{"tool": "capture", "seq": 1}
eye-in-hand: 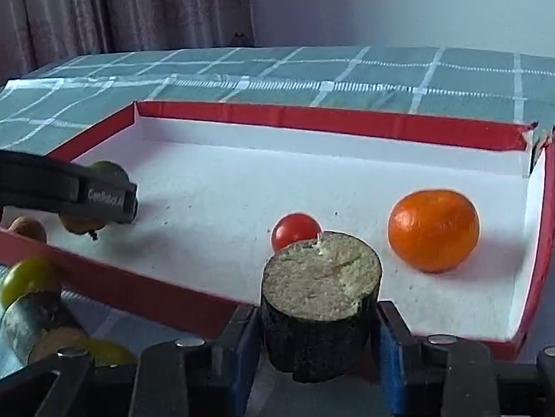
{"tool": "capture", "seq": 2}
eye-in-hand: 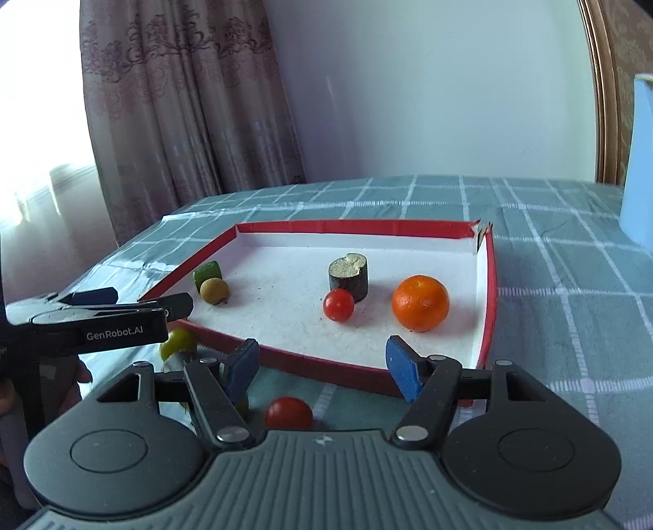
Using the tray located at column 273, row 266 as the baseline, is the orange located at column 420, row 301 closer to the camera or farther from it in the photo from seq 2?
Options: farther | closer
closer
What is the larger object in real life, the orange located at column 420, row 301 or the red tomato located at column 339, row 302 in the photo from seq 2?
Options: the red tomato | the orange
the orange
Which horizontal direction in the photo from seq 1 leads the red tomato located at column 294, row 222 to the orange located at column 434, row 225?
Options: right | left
right
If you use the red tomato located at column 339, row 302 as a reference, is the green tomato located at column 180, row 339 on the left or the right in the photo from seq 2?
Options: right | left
left
